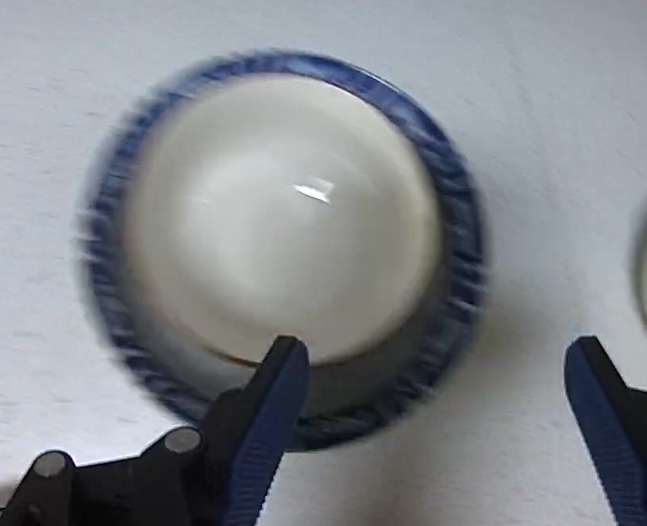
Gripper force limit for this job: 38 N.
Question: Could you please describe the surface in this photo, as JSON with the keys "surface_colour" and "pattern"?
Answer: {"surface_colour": "white or pale grey", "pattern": "mostly plain with faint marks"}

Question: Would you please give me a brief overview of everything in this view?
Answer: A round, cream-coloured dish shape sits within a blue patterned rim on a pale surface, and the image is slightly blurry. Two dark gripper fingers with ridged blue inner faces reach in from the bottom, and a small part of another object shows at the right edge.

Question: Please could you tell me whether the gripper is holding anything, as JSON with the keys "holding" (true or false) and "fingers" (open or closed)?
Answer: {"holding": false, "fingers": "open"}

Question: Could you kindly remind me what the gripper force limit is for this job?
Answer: The gripper force limit for this job is 38 N.

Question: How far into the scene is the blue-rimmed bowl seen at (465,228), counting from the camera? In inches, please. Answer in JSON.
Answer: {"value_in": 8.1}

